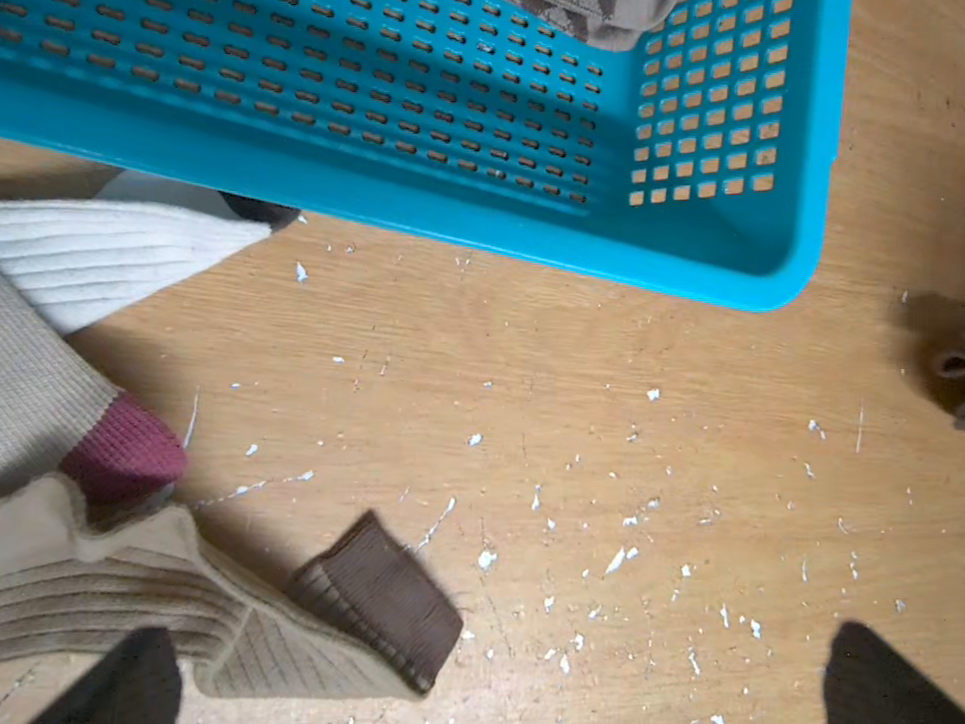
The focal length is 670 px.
Scanning the photo from top to bottom, do you reach the white sock at (82, 249) after the brown cuff? Format: JSON
=> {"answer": "no"}
If you pull the white sock at (82, 249) toward the centre of the photo, on which side of it are you, right or left? Format: JSON
=> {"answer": "right"}
Pushing the white sock at (82, 249) in a straight line until it touches the brown cuff: which way does the white sock at (82, 249) travel in the camera's view, right or left? Format: JSON
=> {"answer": "right"}
Once the picture is rotated 180 degrees, which would have the larger top-origin y pixel value, the white sock at (82, 249) or the brown cuff? Format: JSON
=> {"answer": "the white sock"}
